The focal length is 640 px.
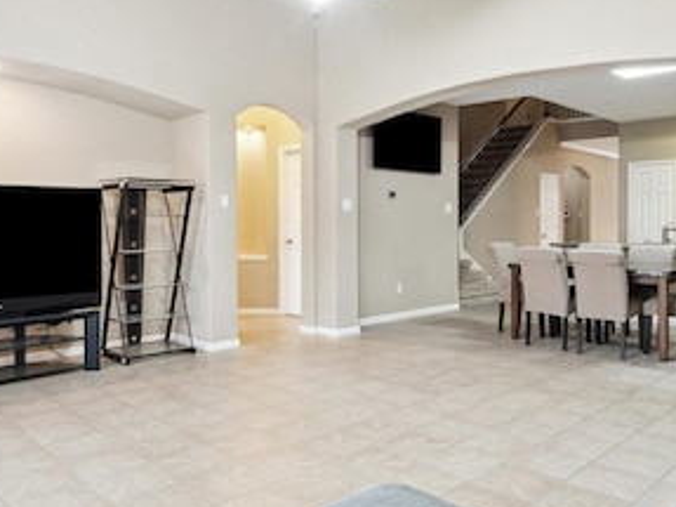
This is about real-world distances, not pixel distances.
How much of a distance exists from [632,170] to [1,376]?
8080mm

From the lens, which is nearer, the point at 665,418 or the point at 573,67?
the point at 665,418

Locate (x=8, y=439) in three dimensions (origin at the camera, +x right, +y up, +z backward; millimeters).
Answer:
(-1819, -1029, -3732)

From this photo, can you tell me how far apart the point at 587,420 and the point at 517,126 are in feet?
25.4

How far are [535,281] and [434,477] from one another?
331 centimetres

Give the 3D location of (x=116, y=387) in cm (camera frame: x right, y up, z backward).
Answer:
(-159, -97, -480)

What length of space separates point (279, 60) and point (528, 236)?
5902mm

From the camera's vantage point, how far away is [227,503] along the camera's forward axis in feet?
9.37

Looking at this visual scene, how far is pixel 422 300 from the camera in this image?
807 cm

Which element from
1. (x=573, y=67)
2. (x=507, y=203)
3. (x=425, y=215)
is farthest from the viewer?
(x=507, y=203)

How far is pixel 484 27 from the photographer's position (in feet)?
17.2

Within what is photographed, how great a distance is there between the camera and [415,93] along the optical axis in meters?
5.81

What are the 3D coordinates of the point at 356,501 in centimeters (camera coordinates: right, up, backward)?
(5, -62, -164)

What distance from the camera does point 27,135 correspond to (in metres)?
5.57

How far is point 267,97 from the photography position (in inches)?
249

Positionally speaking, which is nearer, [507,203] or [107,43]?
[107,43]

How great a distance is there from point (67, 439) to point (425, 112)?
574cm

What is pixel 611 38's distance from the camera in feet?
14.4

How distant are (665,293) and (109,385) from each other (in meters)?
4.56

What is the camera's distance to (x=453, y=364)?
17.6 ft

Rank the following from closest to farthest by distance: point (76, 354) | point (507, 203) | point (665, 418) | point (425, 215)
point (665, 418) < point (76, 354) < point (425, 215) < point (507, 203)

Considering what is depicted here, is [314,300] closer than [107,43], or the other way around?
[107,43]

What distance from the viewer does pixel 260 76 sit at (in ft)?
20.5
